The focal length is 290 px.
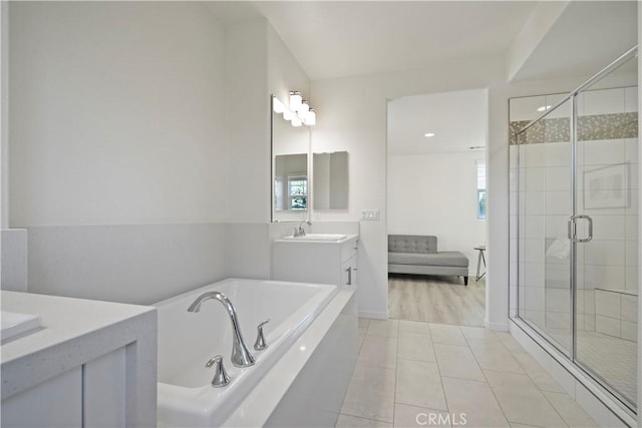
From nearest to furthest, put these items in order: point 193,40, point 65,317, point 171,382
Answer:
point 65,317 < point 171,382 < point 193,40

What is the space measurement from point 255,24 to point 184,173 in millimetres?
1361

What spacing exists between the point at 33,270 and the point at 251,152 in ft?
4.89

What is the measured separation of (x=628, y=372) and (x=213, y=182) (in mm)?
2774

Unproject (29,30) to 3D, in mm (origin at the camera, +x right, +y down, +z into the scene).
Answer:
(-1134, -714, 1114)

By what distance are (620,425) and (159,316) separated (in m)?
2.29

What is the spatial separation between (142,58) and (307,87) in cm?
189

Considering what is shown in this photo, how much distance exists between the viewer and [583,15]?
174cm

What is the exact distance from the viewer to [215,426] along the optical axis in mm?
760

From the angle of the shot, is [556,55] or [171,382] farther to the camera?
[556,55]

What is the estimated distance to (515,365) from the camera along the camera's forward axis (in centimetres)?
207

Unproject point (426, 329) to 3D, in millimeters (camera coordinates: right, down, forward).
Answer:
(1020, 1112, 2762)

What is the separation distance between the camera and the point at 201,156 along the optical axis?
2.07m

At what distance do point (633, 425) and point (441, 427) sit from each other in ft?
2.68

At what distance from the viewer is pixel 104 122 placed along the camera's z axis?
1.38m

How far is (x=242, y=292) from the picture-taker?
2102 millimetres

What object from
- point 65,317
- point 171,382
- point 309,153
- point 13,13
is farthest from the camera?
point 309,153

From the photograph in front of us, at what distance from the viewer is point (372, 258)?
9.95 ft

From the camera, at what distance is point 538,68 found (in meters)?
2.40

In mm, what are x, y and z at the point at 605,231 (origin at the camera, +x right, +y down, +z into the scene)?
(1872, 112, 1886)

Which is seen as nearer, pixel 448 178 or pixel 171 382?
pixel 171 382

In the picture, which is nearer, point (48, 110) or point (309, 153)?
point (48, 110)

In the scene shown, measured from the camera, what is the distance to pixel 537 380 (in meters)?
1.88
